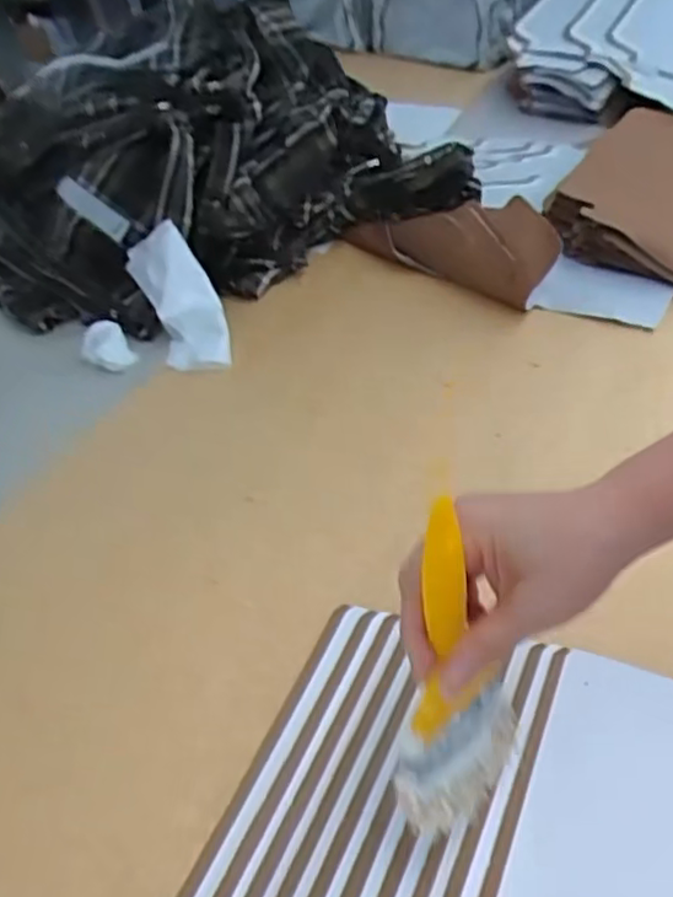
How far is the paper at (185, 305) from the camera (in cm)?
76.7
